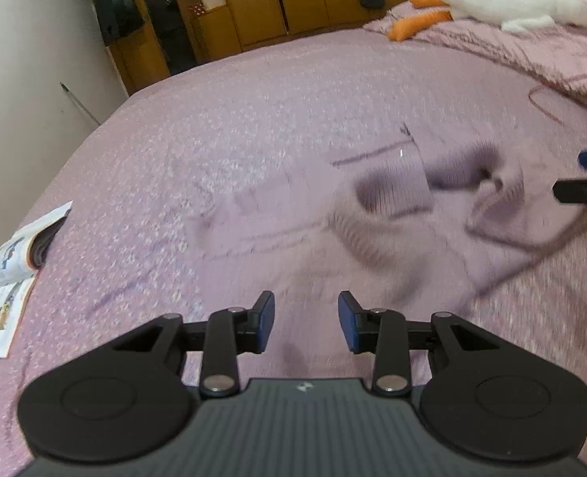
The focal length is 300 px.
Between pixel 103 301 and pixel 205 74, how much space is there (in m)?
1.033

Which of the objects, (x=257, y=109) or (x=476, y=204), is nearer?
(x=476, y=204)

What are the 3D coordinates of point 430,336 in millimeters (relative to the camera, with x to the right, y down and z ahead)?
(47, 34, 90)

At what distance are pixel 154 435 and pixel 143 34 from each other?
10.299 ft

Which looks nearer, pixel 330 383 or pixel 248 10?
pixel 330 383

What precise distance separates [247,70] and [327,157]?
69.1cm

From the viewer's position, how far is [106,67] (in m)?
2.271

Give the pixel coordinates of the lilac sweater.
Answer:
(385, 219)

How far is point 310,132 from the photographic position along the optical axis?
44.3 centimetres

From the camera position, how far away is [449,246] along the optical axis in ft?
0.733

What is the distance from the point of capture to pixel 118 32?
185.1 cm

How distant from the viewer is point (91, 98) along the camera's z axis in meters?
2.047

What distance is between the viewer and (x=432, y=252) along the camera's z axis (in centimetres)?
21.9

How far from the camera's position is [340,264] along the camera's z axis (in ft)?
0.813

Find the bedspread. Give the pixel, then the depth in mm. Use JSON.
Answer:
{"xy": [261, 99], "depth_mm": 610}

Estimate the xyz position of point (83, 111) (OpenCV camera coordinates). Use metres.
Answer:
(-1.861, -1.085, 1.947)

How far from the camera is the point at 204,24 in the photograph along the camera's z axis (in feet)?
7.025

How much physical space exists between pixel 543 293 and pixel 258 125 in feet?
1.623
